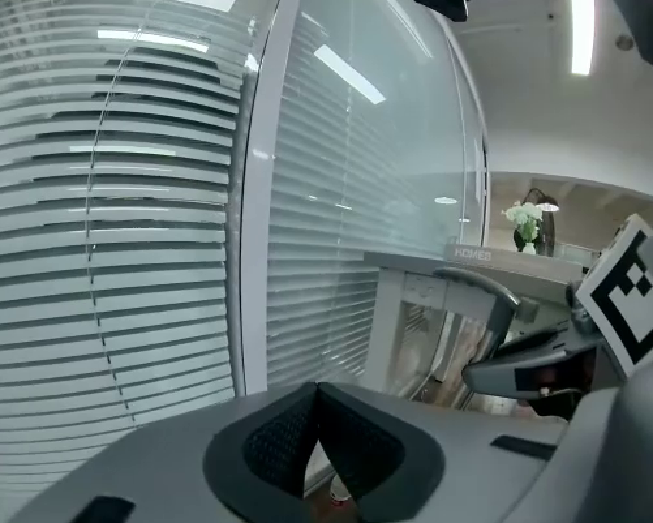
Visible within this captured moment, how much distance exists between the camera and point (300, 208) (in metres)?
0.279

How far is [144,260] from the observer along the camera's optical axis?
0.151 meters

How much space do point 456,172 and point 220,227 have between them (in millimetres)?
1049

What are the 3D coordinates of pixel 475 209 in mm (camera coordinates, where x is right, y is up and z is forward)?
(1098, 413, 1275)

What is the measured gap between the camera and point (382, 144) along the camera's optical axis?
1.314ft

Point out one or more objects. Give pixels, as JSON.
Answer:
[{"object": "handle", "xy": [489, 282]}]

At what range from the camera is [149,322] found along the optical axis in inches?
6.10

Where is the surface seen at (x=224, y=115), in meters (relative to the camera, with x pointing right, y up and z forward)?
(-0.114, 0.173, 0.190)

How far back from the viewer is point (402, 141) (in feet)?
1.492

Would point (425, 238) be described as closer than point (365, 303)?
No

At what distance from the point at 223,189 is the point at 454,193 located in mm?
961

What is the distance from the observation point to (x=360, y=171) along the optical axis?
35.9 cm

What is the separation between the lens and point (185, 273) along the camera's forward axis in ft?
0.597

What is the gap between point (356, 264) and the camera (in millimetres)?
380

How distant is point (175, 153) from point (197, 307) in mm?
167

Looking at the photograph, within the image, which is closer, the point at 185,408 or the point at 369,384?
the point at 185,408

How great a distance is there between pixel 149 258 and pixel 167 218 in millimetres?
44

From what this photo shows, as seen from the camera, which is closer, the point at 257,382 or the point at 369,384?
the point at 257,382
